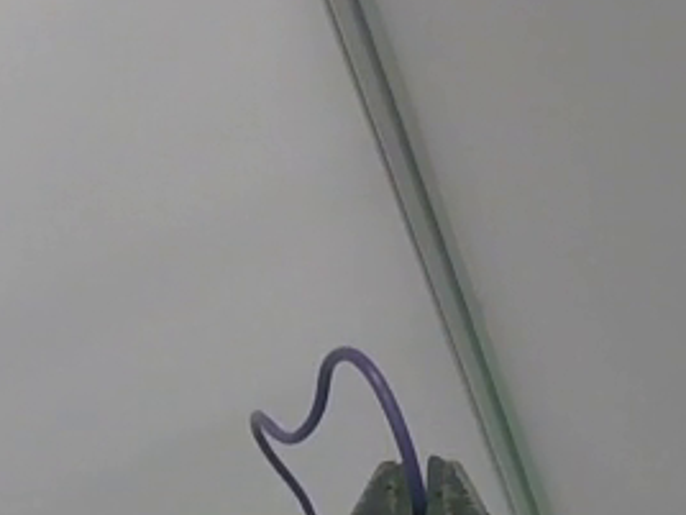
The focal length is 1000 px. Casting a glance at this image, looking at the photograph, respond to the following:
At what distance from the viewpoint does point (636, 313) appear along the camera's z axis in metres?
0.561

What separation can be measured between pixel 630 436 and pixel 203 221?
1.204 ft

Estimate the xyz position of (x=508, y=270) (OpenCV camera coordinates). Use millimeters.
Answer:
(124, 10, 742)

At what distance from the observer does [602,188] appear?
54.0 cm

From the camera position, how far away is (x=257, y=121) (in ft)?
2.624

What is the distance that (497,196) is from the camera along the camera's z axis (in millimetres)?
693

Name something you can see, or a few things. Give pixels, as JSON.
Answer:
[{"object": "thin dark strand", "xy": [346, 354]}]

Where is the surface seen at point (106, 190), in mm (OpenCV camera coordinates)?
(-176, -48, 777)

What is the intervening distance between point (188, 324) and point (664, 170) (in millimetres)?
447

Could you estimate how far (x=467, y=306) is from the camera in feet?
2.790

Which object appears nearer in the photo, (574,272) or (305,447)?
(574,272)

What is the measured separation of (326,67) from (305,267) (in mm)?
159

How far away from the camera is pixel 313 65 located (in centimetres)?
80.5

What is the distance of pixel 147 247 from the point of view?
791 mm

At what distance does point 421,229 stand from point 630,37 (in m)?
0.402

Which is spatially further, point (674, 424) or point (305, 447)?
point (305, 447)

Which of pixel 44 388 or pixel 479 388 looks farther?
pixel 479 388

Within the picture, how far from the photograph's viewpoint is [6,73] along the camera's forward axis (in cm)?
74.5
